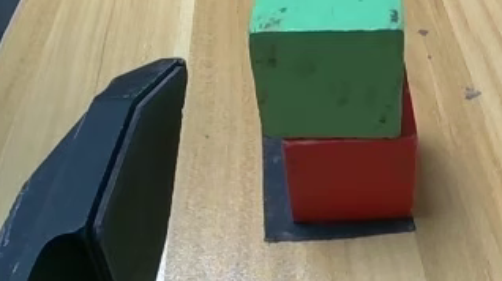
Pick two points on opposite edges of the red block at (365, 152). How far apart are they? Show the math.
Actual size ≈ 3.9 cm
Edges: (284, 161), (417, 147)
Size in pixels = √((417 - 284)² + (161 - 147)²) = 134 px
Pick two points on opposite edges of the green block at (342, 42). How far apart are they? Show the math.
Actual size ≈ 3.8 cm
Edges: (250, 42), (403, 42)
Size in pixels = 403 - 250 = 153 px
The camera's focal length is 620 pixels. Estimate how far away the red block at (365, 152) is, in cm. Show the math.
Depth = focal length · actual size / size in pixels = 620 · 3.9 / 134 = 18.0 cm
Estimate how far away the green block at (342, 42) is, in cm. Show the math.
Depth = focal length · actual size / size in pixels = 620 · 3.8 / 153 = 15.4 cm
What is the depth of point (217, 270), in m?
0.189
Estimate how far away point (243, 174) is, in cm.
21.8
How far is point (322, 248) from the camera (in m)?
0.194
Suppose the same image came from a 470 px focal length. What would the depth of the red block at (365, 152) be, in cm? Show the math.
Depth = focal length · actual size / size in pixels = 470 · 3.9 / 134 = 13.7 cm
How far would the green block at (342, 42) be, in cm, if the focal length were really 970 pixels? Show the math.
Depth = focal length · actual size / size in pixels = 970 · 3.8 / 153 = 24.1 cm
